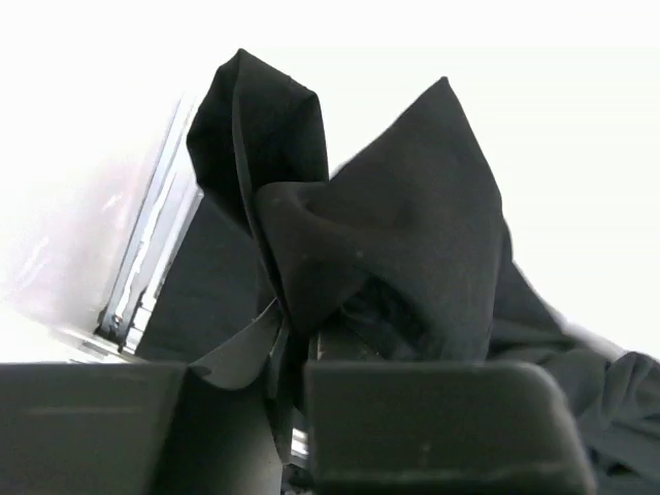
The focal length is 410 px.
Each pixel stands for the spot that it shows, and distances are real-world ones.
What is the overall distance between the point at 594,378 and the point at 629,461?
0.060m

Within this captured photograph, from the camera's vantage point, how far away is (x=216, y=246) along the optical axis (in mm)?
358

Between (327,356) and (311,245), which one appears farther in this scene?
(311,245)

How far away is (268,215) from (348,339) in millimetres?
45

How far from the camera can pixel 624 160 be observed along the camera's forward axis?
0.294 m

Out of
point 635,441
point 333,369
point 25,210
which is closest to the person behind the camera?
point 333,369

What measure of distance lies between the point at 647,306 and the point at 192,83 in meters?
0.426

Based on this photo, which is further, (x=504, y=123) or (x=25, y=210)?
(x=25, y=210)

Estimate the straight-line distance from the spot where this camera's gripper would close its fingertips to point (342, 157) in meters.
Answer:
0.188

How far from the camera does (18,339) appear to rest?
0.433m

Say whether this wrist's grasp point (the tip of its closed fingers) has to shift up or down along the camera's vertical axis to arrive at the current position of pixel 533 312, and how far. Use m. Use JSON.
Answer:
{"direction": "down", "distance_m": 0.035}

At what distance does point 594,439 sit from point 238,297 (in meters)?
0.312

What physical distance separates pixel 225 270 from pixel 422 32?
246 millimetres

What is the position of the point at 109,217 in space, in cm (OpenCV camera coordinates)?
(-20.3, -3.3, 38.5)

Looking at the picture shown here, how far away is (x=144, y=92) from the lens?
1.045ft

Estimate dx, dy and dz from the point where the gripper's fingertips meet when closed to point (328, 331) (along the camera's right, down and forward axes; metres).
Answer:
(0.007, 0.003, -0.050)

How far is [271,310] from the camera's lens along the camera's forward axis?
0.380 feet

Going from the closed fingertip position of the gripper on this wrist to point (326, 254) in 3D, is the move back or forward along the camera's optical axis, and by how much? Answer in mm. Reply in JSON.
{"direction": "back", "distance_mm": 36}

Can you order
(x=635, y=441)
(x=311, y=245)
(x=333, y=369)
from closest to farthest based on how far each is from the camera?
(x=333, y=369) < (x=311, y=245) < (x=635, y=441)

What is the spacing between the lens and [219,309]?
386 millimetres

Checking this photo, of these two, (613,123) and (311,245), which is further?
(613,123)

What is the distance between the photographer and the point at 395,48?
0.278 m

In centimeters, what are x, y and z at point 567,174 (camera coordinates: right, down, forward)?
(18.5, -5.8, 30.2)

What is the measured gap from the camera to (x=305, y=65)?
28.8 centimetres

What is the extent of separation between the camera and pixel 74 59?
305mm

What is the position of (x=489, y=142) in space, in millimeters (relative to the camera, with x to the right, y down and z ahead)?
(124, -80, 299)

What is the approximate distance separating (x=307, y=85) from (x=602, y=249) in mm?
268
